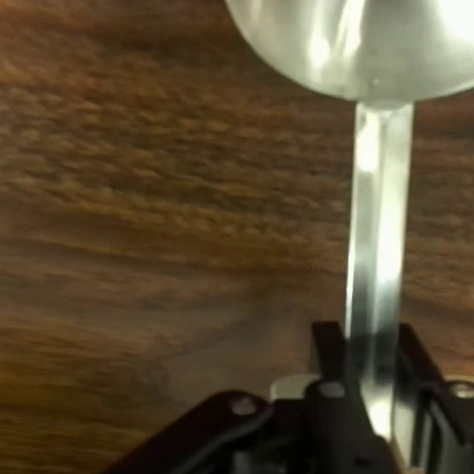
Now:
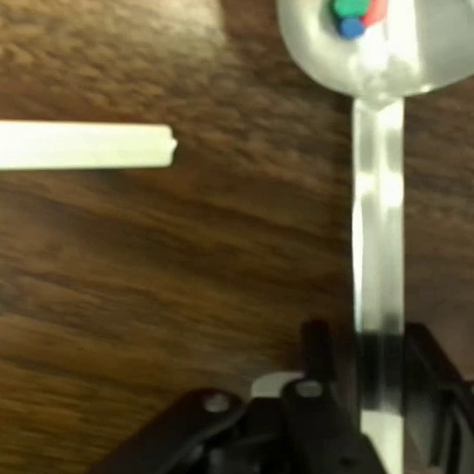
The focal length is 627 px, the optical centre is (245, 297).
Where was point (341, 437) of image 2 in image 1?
on the gripper
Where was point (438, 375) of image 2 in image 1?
on the gripper
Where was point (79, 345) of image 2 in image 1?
out of view
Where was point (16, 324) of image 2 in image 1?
out of view
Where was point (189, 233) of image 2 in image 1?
[15, 268]
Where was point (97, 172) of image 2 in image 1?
out of view
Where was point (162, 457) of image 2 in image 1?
on the gripper
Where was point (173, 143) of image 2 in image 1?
out of view
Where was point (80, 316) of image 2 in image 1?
out of view
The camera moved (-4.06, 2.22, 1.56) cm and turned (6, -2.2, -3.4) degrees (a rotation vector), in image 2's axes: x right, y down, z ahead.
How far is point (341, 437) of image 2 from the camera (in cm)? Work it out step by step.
Same point in image 1: it moves with the camera, so can't triangulate
Depth: about 10.4 cm
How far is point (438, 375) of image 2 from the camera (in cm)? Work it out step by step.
Same point in image 1: it moves with the camera, so can't triangulate
Depth: about 14.2 cm
